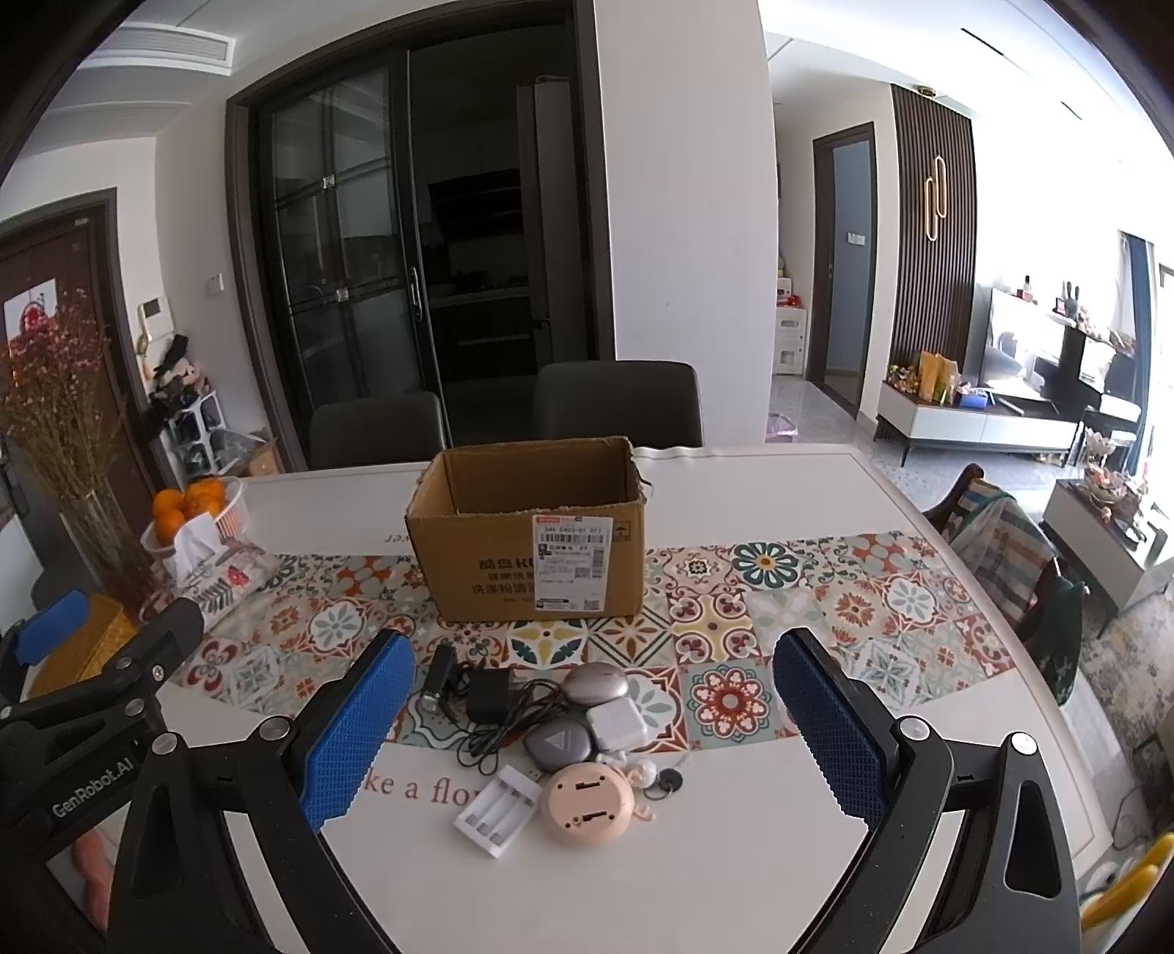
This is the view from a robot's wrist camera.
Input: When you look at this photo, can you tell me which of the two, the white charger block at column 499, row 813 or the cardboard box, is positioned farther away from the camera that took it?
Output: The cardboard box.
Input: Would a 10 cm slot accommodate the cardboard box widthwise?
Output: No.
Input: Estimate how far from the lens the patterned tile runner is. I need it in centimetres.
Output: 47.5 cm.
